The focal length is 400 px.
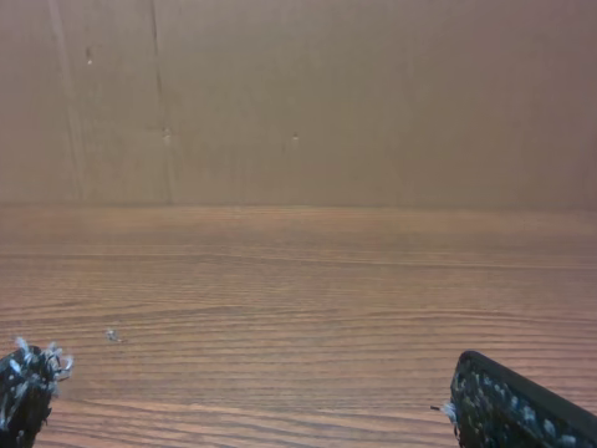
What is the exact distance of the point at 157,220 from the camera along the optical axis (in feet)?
1.889

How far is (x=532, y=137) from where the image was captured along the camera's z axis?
607 millimetres

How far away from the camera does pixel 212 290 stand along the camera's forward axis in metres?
0.428

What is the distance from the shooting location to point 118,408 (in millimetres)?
289

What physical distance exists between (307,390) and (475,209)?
1.442ft

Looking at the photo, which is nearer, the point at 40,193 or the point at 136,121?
the point at 136,121

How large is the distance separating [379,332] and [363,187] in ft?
0.977

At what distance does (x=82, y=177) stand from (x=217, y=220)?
0.774ft

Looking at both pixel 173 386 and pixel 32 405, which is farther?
pixel 173 386

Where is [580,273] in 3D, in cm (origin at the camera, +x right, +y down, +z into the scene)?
(31.5, 5.5, 48.6)

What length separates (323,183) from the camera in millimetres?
627

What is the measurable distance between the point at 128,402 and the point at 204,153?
1.278 ft

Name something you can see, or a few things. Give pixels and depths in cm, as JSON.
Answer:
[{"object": "brown cardboard wall", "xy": [261, 101], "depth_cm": 57.0}]

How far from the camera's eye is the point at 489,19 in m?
0.536

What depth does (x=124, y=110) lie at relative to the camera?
56.8 centimetres

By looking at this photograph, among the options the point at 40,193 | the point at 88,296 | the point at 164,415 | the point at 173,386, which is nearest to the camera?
the point at 164,415

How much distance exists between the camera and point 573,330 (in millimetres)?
394

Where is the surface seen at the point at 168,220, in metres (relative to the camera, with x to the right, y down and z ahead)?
(-0.191, -0.005, 0.577)
